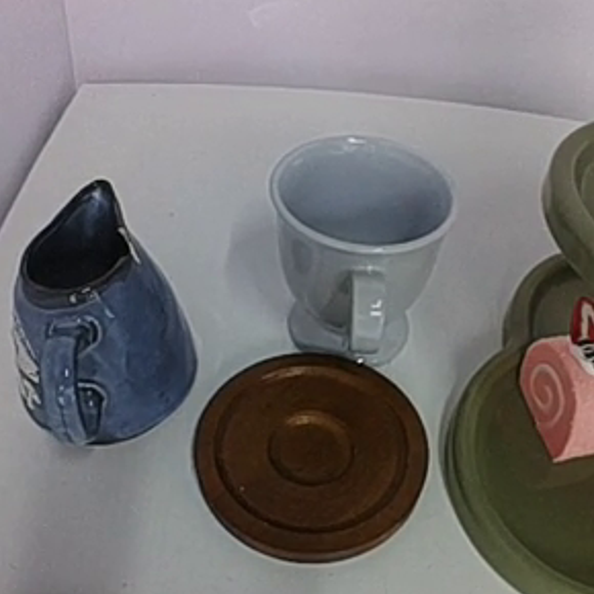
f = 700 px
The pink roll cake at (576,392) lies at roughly 31.2 cm from the camera.
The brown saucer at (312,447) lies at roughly 32.7 cm from the camera.
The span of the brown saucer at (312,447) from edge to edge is 10.8 cm.
